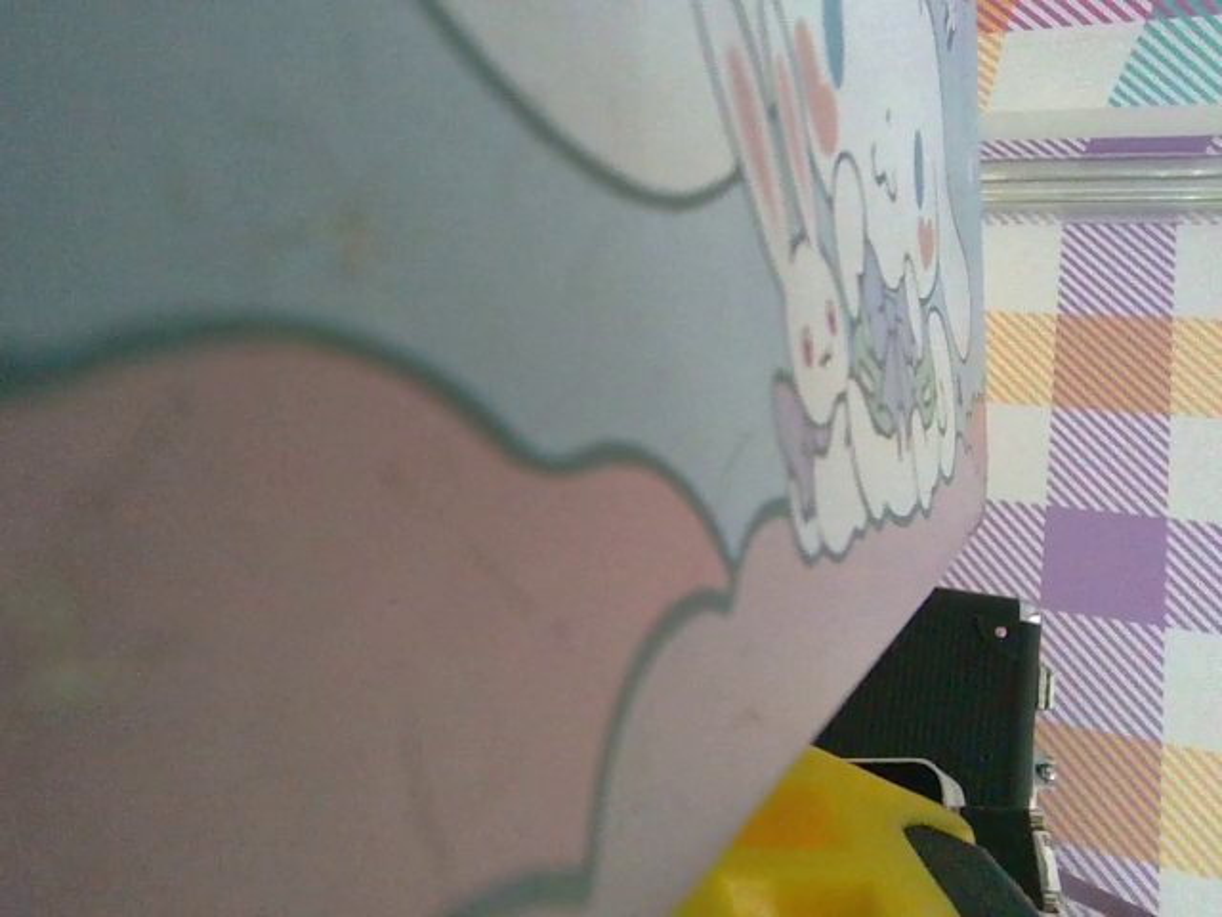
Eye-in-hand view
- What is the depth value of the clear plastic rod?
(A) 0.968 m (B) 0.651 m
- B
